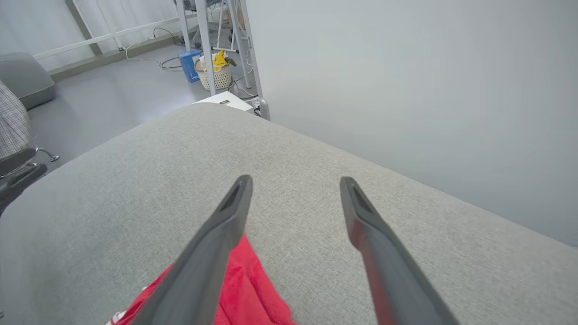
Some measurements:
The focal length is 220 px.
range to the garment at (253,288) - 21.1 centimetres
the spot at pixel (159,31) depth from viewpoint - 268.0 centimetres
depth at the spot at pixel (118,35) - 238.1 centimetres
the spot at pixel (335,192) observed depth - 32.9 centimetres
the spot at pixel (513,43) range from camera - 30.9 centimetres
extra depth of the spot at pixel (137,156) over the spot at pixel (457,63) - 6.6 centimetres
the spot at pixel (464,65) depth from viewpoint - 36.8 centimetres
